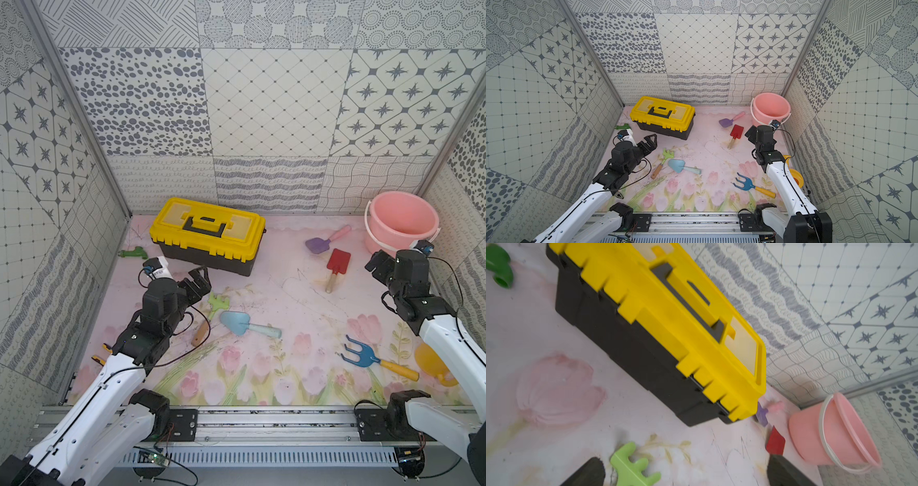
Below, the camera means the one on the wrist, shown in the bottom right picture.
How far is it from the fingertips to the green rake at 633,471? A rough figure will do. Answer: Close to 203 millimetres.
